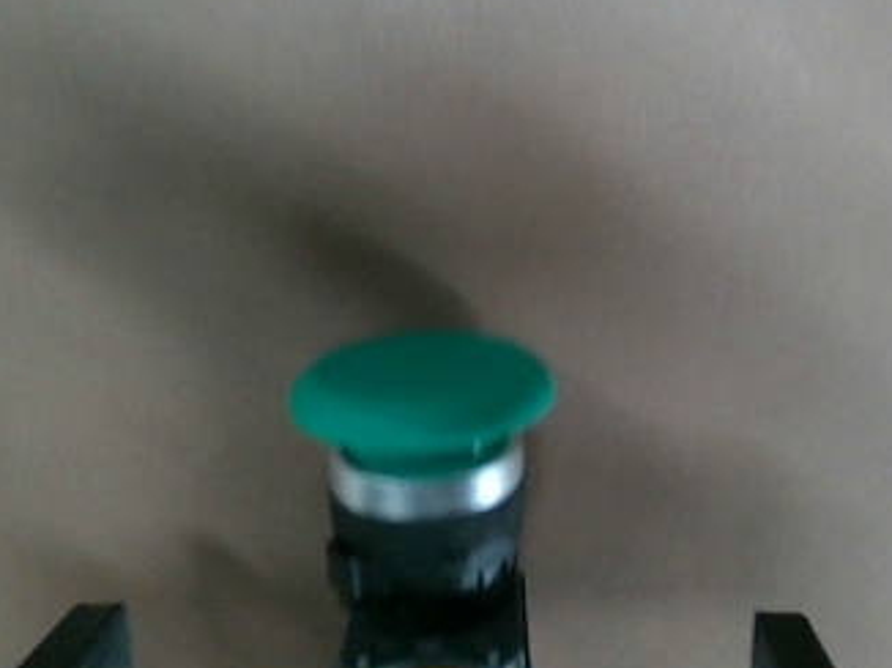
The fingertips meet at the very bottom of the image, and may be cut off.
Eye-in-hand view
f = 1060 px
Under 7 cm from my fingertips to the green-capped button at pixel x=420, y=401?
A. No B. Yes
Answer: B. Yes
